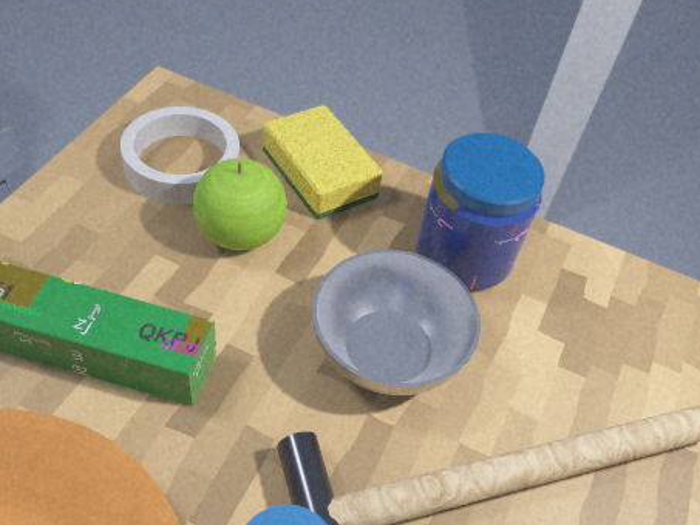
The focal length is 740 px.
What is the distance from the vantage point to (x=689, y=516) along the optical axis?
484 mm

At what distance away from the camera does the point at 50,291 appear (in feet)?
1.64

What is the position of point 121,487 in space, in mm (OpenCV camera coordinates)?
(-137, 134, 440)

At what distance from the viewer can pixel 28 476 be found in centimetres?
44.7

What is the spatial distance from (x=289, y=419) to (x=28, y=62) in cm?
204.8

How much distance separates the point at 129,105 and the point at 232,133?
11.5 cm

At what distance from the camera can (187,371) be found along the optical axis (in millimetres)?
470

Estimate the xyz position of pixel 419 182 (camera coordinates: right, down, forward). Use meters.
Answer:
(0.063, -0.071, 0.669)

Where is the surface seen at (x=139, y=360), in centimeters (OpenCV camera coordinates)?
(-13.4, 6.3, 47.2)

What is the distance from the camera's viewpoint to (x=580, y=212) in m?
2.06

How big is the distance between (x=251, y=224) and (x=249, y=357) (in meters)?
0.10

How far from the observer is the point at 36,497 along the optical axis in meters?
0.44

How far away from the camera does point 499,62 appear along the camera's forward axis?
98.04 inches

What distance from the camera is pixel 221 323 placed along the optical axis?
21.51 inches

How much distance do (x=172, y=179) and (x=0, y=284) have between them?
0.524 ft

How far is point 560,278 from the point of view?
61.2 cm
